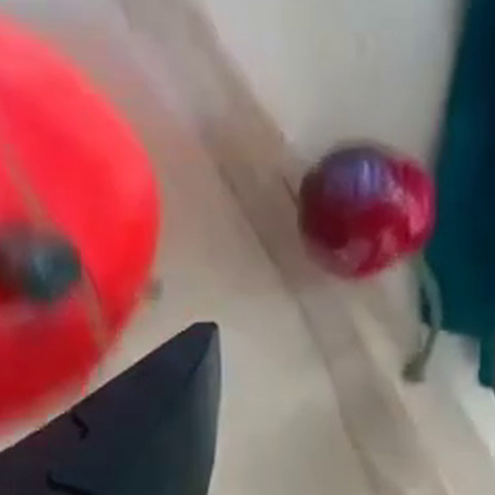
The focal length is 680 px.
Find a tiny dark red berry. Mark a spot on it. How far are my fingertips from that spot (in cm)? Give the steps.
Where the fingertips would meet: pixel (378, 354), depth ≈ 10.9 cm
Tiny dark red berry: pixel (365, 206), depth ≈ 11.2 cm
Ahead = object depth − fingertip depth = 11.2 − 10.9 = 0.3 cm
Right of the fingertips ≈ -0.2 cm
Down from the fingertips ≈ -2.4 cm
Total distance = √(ahead² + right² + down²) = √(0.3² + (-0.2)² + (-2.4)²) = 2.4 cm
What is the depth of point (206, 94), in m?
0.124
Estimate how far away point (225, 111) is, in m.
0.125
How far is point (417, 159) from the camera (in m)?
0.129
